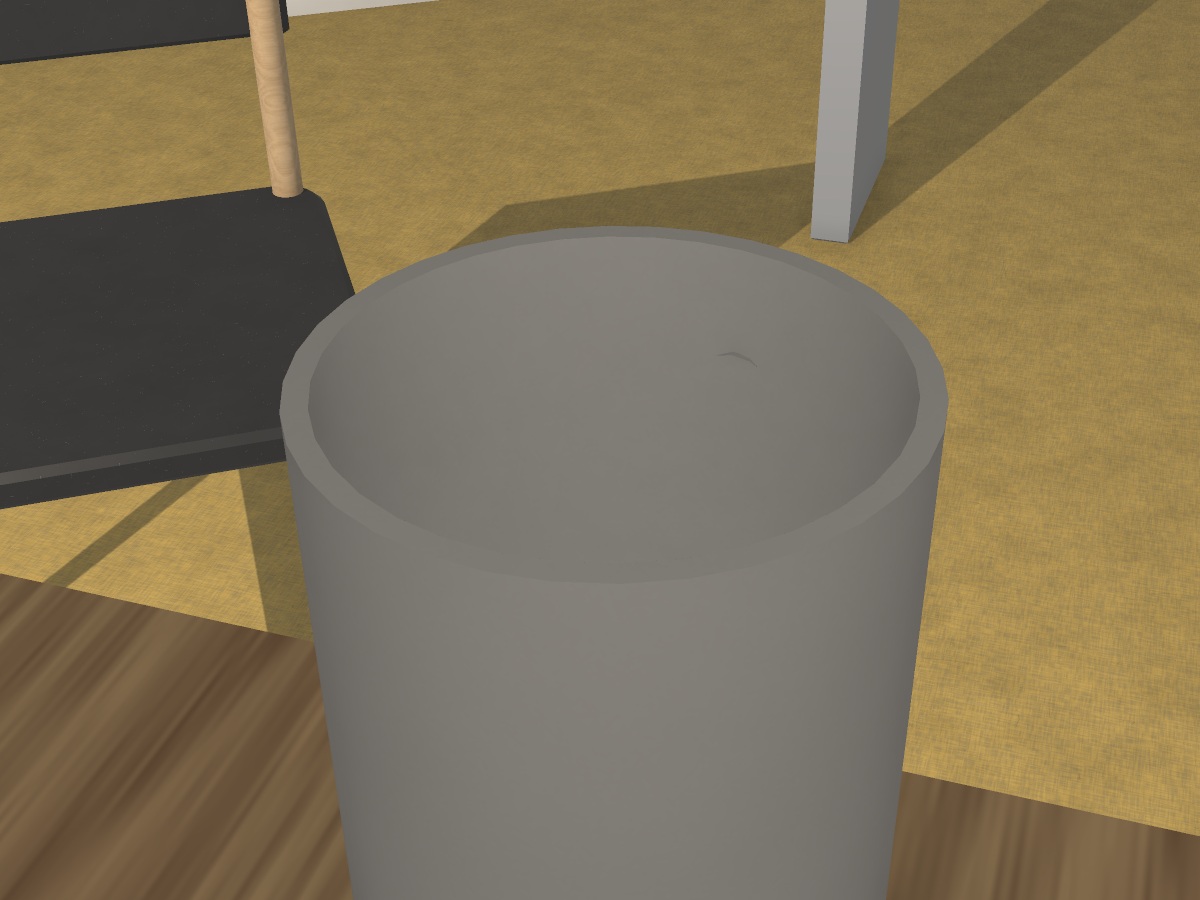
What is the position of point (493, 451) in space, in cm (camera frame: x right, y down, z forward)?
(-1.4, 0.0, 21.9)

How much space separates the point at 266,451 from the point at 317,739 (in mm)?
920

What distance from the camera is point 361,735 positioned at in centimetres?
17.7

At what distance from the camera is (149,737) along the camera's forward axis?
0.272 meters

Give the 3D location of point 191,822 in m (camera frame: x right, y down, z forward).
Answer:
(-0.064, 0.059, 0.256)

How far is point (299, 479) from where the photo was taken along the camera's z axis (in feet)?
0.544

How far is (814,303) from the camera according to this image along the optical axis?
0.650 ft

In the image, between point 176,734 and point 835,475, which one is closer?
point 835,475

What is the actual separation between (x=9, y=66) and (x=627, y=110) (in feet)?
3.852

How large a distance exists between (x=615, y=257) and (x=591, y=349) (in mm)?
14

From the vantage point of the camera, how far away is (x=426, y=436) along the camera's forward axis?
0.210m

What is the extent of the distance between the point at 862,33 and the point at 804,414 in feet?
6.873

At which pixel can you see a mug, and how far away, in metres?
(616, 669), 0.154 metres

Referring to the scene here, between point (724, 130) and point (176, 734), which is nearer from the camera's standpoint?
point (176, 734)

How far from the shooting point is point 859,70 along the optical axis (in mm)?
2229

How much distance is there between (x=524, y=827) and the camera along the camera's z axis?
168 mm

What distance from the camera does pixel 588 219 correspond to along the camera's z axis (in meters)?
2.462

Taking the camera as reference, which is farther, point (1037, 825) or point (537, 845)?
point (1037, 825)
